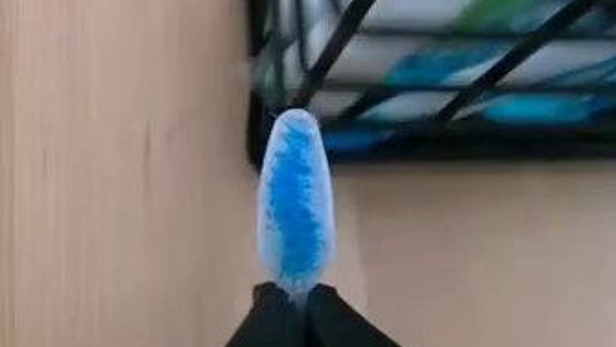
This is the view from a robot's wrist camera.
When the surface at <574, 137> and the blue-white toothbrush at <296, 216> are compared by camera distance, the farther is the surface at <574, 137>.
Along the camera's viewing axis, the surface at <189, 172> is 0.162 m out.
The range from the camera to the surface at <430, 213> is 0.176 m.
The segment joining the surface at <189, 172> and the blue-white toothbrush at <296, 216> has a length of 0.066 m.
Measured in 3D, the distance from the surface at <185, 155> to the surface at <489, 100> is 0.080 m.
